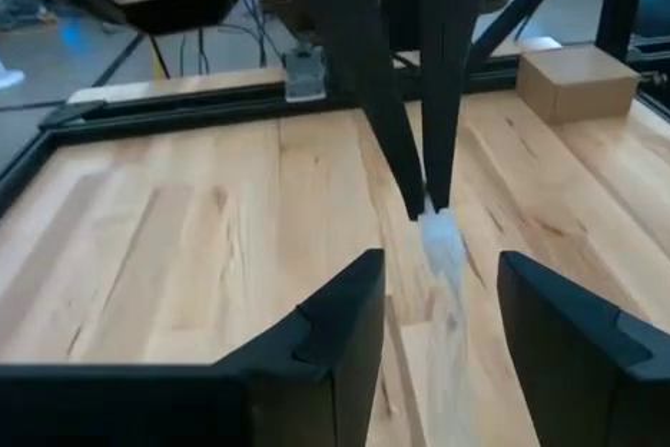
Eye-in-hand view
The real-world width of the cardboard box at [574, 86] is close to 14 centimeters.
